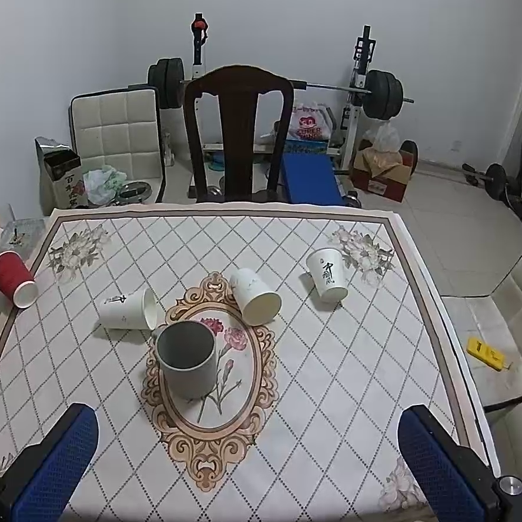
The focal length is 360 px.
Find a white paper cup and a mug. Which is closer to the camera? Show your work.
White paper cup: pixel (257, 300), depth ≈ 59.3 cm
Mug: pixel (186, 354), depth ≈ 52.0 cm
Comparison: 52.0 < 59.3
Answer: mug
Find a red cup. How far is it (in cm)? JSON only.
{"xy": [9, 274], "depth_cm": 60.7}
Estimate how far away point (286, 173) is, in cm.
185.6
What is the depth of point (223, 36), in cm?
180.2
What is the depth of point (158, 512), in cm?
42.1
